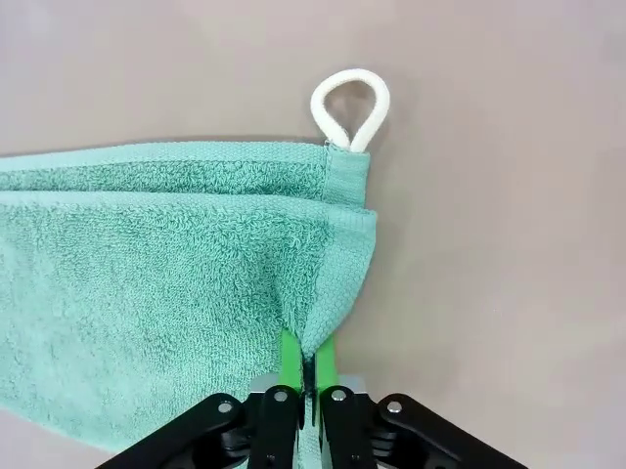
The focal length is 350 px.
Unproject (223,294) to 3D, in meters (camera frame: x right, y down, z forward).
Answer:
(-0.036, 0.020, 0.134)

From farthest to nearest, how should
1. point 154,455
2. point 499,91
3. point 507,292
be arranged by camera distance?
point 507,292 → point 499,91 → point 154,455

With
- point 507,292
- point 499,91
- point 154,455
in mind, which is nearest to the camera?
point 154,455

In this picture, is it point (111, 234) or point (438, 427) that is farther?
point (111, 234)

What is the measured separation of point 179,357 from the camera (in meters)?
0.143

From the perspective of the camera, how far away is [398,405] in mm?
91

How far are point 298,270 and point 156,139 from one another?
0.080 m

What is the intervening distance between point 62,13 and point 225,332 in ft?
0.577

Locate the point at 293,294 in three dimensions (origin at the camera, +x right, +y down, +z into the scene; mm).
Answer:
(-8, 19, 130)

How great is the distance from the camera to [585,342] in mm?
153

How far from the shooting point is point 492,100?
0.397ft

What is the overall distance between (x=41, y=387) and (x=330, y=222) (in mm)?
197

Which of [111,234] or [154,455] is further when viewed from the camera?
[111,234]

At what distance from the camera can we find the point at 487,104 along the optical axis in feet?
0.399

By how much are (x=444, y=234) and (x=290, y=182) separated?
0.066 meters

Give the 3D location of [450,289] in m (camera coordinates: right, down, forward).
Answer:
(0.060, 0.021, 0.146)

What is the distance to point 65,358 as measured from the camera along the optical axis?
5.80 inches

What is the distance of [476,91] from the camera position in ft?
0.395

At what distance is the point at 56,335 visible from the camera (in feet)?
0.473

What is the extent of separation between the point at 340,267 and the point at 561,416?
19.4 centimetres

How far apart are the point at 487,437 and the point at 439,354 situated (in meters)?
0.083

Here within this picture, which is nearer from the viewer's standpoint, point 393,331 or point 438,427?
point 438,427

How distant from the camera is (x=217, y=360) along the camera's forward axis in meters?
0.142
